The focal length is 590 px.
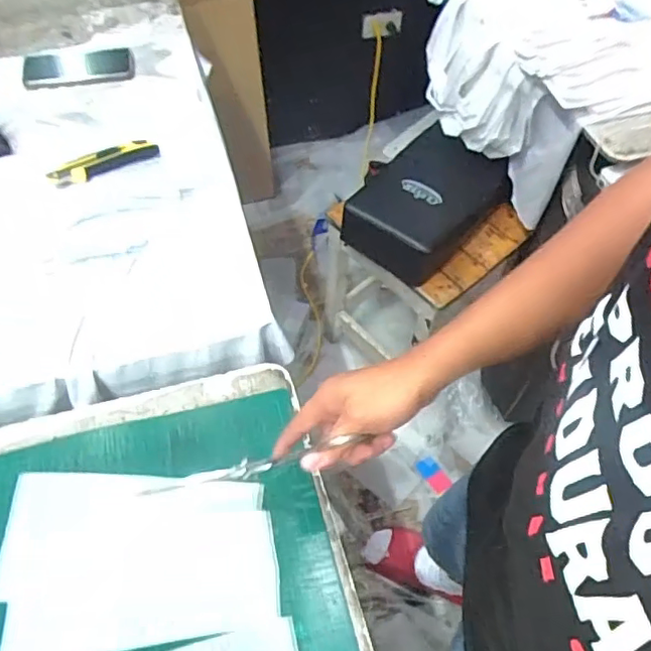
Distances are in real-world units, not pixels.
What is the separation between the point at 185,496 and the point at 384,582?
2.691ft

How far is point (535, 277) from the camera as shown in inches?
17.19

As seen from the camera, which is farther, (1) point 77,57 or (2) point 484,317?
(1) point 77,57

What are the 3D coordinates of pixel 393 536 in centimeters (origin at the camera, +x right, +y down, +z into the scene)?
(14.5, 45.0, 126.3)

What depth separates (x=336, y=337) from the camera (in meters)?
1.573

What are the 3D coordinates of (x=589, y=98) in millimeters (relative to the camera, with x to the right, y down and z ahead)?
(409, -353, 921)

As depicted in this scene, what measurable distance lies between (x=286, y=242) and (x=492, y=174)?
2.565 feet

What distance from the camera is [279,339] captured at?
2.308 ft

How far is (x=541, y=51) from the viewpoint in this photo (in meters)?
0.910

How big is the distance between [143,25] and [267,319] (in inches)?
25.71

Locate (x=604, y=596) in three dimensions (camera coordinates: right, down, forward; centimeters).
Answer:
(12.4, 12.0, 26.3)

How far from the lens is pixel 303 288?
67.06 inches

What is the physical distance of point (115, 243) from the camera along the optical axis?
711 millimetres

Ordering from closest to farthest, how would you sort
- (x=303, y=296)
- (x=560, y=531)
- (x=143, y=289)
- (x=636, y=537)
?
(x=636, y=537)
(x=560, y=531)
(x=143, y=289)
(x=303, y=296)

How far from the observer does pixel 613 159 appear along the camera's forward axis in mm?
904

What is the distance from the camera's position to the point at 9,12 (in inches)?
40.11

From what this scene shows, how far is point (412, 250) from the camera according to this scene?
109.3cm

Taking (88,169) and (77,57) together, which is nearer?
(88,169)

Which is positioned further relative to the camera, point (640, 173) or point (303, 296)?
point (303, 296)

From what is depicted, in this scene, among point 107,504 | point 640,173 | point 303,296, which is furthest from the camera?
point 303,296

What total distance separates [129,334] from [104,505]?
0.639ft

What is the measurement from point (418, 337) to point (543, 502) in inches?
33.62

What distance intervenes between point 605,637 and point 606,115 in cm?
87.1
